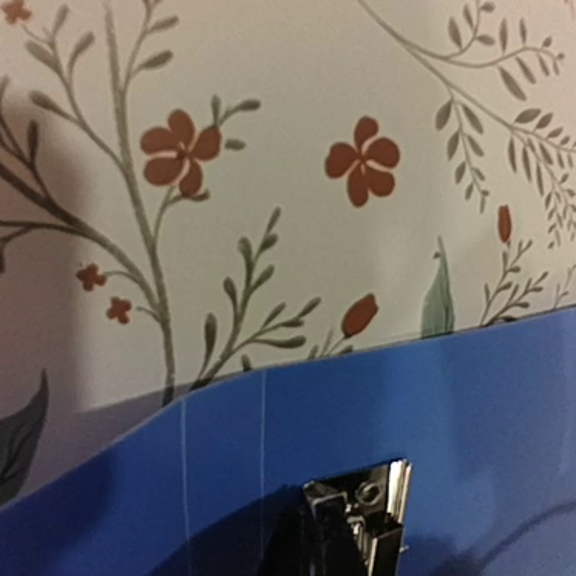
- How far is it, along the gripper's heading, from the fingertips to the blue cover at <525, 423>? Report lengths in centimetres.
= 4.7
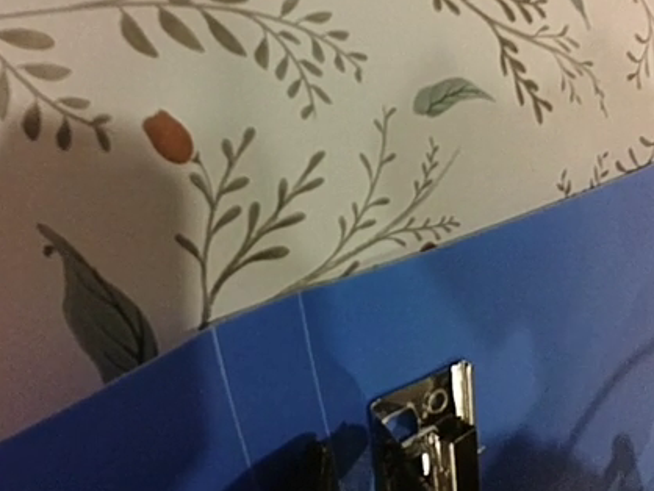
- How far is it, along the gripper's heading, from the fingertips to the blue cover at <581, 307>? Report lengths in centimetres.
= 5.6
